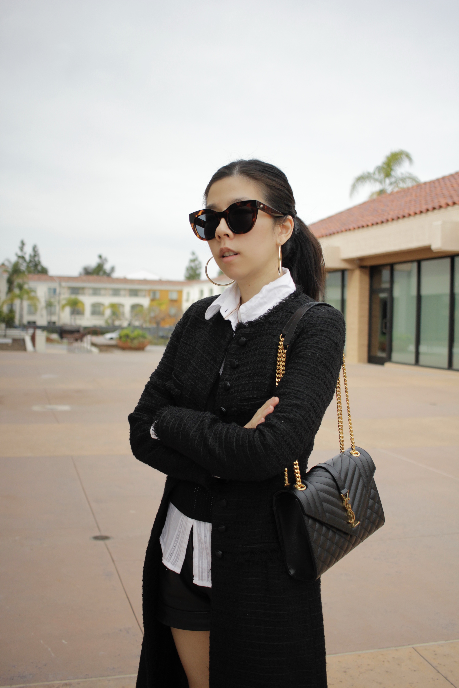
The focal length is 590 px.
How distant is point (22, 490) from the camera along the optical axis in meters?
4.84

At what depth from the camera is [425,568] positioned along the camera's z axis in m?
3.50

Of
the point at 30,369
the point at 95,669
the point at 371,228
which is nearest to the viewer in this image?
the point at 95,669

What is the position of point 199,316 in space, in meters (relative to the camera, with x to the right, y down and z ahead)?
(-0.09, -0.09, 1.88)

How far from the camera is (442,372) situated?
51.4 ft

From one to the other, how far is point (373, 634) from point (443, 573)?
2.76ft

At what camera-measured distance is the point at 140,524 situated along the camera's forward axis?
4.16m

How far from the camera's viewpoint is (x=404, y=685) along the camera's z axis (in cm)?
243

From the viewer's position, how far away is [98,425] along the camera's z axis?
25.2 ft

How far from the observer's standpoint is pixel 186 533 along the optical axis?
65.0 inches

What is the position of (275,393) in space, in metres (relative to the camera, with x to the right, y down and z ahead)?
(0.12, 0.13, 1.53)

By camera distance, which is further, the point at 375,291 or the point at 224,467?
the point at 375,291

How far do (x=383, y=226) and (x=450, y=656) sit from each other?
51.8ft

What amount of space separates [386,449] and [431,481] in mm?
1254

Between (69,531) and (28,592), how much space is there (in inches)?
34.6

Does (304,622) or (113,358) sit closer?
(304,622)

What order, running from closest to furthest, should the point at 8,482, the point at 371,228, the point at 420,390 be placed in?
the point at 8,482 < the point at 420,390 < the point at 371,228

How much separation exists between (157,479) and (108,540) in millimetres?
1486

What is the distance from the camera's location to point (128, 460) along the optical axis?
19.6ft

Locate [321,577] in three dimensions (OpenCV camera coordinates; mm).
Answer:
(550, 1404, 3553)

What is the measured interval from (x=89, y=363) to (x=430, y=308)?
9.89m

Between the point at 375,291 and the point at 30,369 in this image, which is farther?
the point at 375,291

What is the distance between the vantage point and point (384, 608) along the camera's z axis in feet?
10.0
